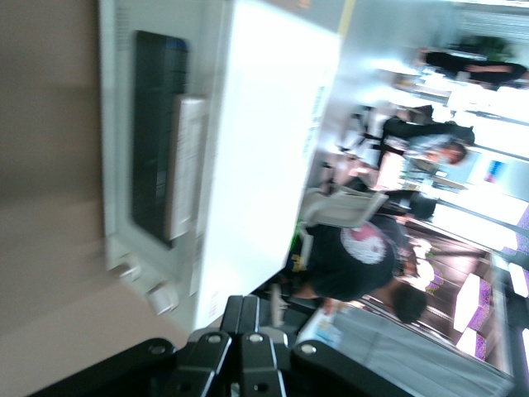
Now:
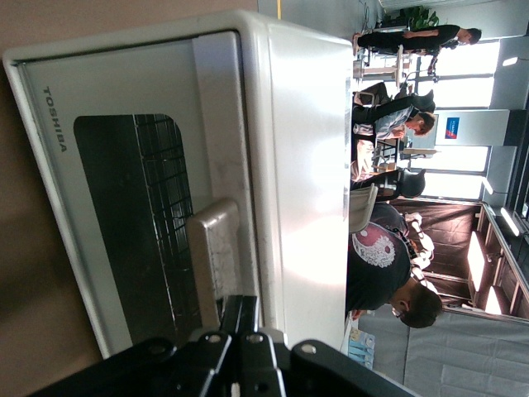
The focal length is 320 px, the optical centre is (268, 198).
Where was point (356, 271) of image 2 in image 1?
[337, 261]
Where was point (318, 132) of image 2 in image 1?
[282, 84]
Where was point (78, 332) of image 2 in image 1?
[94, 185]
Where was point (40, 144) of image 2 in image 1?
[107, 43]
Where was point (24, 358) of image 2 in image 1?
[58, 183]
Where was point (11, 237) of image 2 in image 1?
[72, 100]
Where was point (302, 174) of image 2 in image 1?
[259, 103]
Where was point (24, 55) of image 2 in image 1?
out of view
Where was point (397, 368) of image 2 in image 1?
hidden
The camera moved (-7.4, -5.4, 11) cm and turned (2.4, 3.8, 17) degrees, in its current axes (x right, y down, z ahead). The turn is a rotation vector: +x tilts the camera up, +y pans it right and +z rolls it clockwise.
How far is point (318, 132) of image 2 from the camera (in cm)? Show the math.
In image 1: (282, 84)
Lens distortion: small
With the camera's turn undone = (282, 84) rotated by (-2.4, -3.8, -17) degrees = (229, 102)
Disparity in x = 229 − 318 = -89 px
Pixels from centre = 229 − 268 = -39 px
Depth = (focal length × move right − pixels from centre × move ahead) / disparity = (320 × (-7.4) − (-39) × 11) / (-89) = (-2368 − (-429)) / (-89) = -1939 / (-89) = 21.8 cm
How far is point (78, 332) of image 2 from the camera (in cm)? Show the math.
In image 1: (94, 185)
Lens distortion: small
With the camera's turn undone = (94, 185) rotated by (-2.4, -3.8, -17) degrees = (71, 255)
Disparity in y = 255 − 332 = -77 px
Pixels from centre = 255 − 198 = 57 px
Depth = (focal length × move down − pixels from centre × move ahead) / disparity = (320 × (-5.4) − 57 × 11) / (-77) = (-1728 − 627) / (-77) = -2355 / (-77) = 30.6 cm
